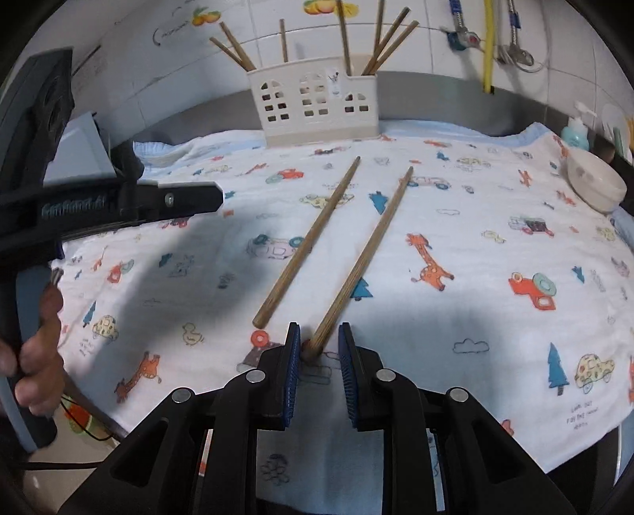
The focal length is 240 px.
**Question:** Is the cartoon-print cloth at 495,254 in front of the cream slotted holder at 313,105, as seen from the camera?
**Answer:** yes

